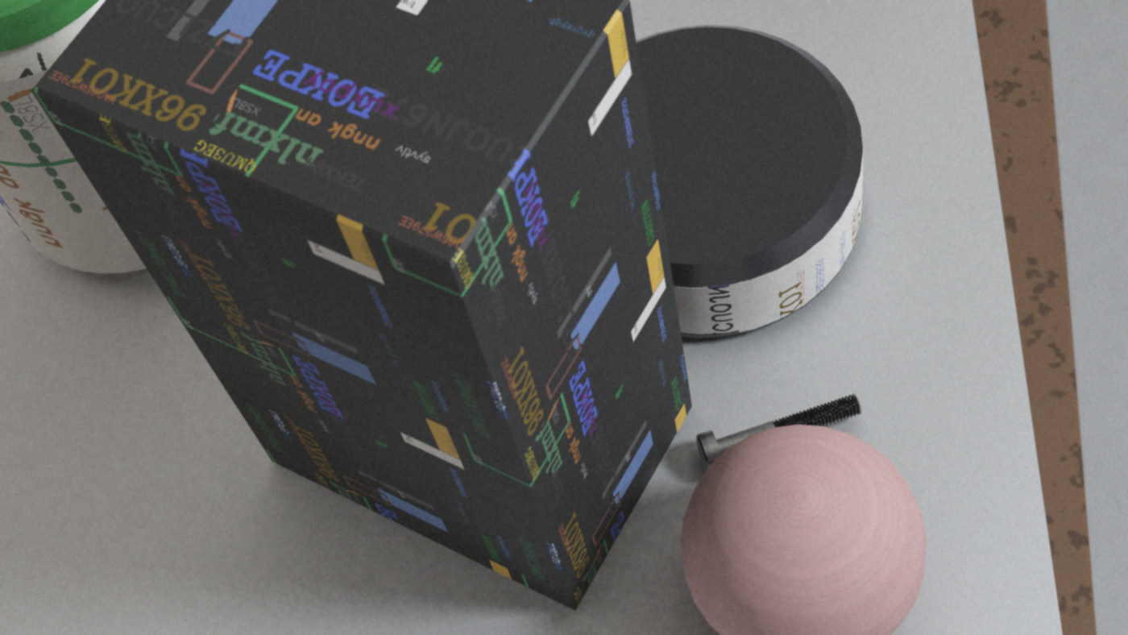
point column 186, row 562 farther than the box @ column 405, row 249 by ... 16 centimeters.
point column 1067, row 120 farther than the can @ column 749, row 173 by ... 121 centimeters.
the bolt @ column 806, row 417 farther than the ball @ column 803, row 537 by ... 7 centimeters.
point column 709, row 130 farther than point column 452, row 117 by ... 15 centimeters.
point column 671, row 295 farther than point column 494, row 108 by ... 10 centimeters.
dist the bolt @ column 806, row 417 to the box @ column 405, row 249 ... 18 centimeters.
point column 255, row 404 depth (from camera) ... 43 centimeters.
